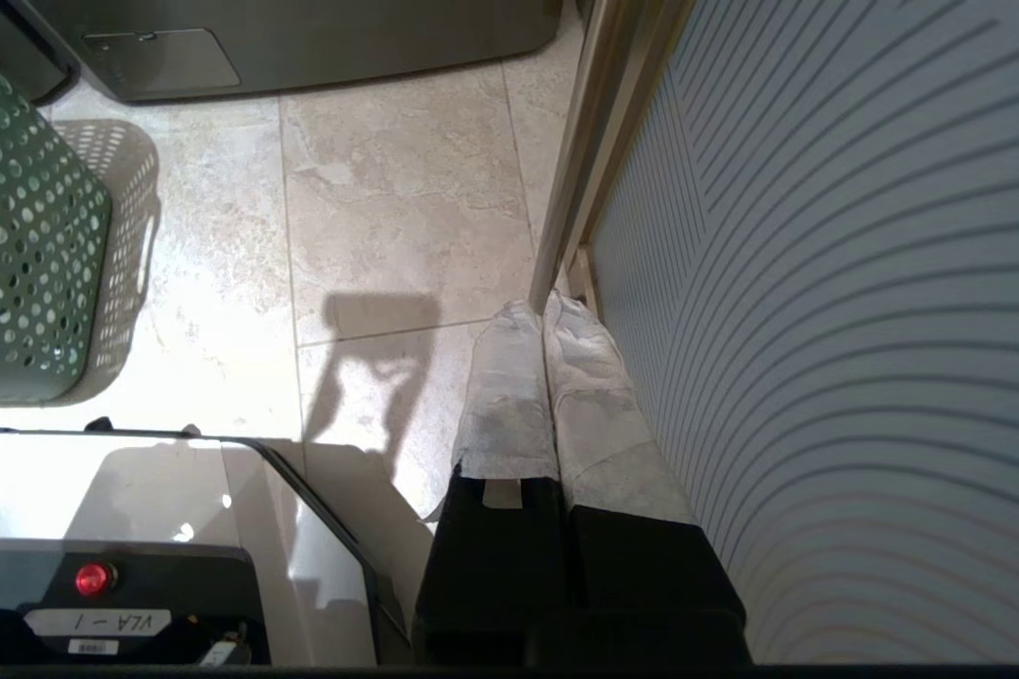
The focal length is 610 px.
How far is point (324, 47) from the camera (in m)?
0.782
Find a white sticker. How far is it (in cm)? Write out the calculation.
Location: (86, 647)
Edge pixels: (68, 646), (118, 647)
Size in pixels = sqrt((118 - 68)^2 + (647 - 646)^2) = 50 px
Real size ≈ 3.9 cm
Distance from the camera = focal length * real size / size in pixels = 610 * 3.9 / 50 = 47.6 cm
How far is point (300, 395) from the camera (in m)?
0.772
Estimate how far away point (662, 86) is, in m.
0.408
